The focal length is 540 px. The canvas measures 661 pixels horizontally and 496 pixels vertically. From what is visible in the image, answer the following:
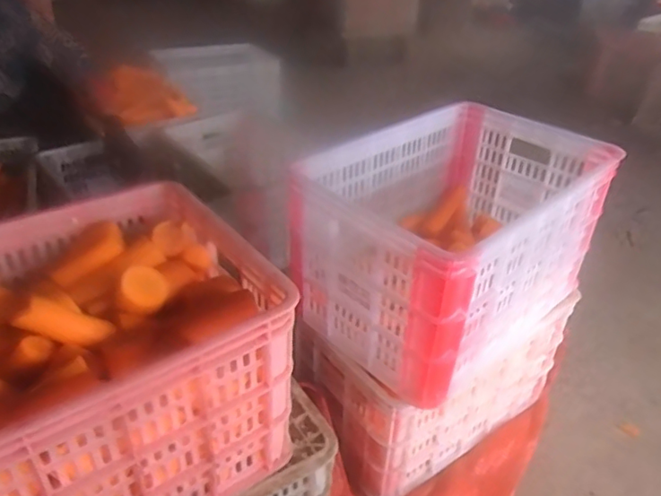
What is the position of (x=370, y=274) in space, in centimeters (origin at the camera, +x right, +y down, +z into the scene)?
(5.8, 3.7, 77.5)

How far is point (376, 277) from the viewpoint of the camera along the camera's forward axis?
2.519 ft

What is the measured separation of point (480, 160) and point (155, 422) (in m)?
0.811

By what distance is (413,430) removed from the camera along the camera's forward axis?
2.931 ft

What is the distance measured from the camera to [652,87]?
87.68 inches

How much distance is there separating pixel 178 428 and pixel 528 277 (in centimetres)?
56.7

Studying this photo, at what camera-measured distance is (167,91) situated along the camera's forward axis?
1.716 m

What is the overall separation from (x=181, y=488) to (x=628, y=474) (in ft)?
2.890

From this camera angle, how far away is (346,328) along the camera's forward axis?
87.3 centimetres

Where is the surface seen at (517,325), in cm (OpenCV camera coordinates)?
(31.3, 12.9, 90.6)

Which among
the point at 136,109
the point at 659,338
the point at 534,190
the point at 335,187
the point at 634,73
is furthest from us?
the point at 634,73

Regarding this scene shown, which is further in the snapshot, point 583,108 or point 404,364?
point 583,108

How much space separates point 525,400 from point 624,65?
1.799 meters

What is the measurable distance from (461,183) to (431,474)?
0.571 m

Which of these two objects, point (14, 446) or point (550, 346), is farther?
point (550, 346)

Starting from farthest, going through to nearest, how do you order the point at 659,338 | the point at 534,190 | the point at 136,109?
the point at 136,109 > the point at 659,338 > the point at 534,190

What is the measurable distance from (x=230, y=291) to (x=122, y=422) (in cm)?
19.1

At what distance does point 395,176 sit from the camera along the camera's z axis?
1.034 m

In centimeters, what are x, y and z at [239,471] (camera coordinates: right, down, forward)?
(-11.4, 27.8, 67.5)

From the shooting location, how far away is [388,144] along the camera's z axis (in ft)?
3.186

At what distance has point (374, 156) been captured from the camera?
95.9cm

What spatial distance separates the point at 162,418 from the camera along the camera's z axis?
550 mm

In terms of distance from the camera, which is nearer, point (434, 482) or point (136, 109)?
point (434, 482)
